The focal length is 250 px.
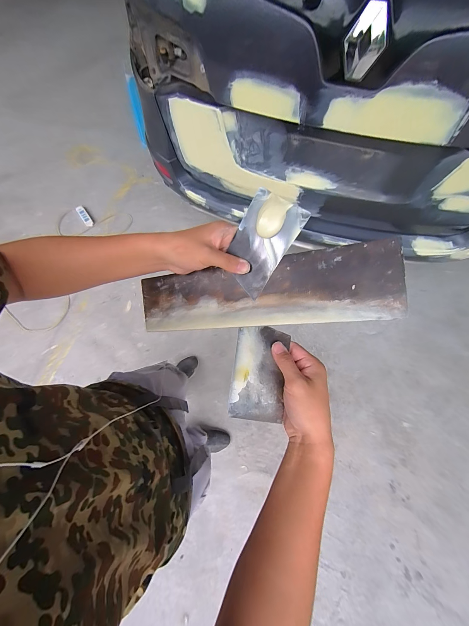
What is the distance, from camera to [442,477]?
1156mm

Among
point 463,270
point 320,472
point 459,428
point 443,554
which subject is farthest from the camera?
point 463,270

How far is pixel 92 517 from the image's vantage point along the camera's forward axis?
25.8 cm

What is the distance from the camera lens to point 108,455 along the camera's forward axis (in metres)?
0.31

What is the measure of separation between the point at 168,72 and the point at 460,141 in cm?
85.6

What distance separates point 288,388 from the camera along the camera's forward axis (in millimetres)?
310

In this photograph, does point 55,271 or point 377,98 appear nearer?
point 55,271

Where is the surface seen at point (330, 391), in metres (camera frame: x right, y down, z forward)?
(0.505, 0.414, 1.321)

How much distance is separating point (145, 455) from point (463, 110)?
0.98 metres

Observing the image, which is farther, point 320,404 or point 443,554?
point 443,554

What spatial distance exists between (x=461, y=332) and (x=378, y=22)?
1.47 meters

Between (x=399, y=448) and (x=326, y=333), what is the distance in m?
0.63

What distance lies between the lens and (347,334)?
1.41 metres

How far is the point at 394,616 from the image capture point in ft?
3.26

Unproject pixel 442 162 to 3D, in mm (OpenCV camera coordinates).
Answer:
(596, -431, 719)

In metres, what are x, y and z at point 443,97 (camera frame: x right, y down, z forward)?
(0.484, -0.498, 0.581)

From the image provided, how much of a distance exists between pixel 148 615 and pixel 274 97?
1.87 metres

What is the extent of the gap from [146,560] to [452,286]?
6.124 ft

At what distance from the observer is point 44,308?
4.938ft

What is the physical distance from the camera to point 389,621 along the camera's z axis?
0.98 meters

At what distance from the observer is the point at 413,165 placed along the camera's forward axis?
0.75 meters

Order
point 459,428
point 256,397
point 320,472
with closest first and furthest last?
point 320,472 < point 256,397 < point 459,428

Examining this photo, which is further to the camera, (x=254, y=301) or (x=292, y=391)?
(x=254, y=301)
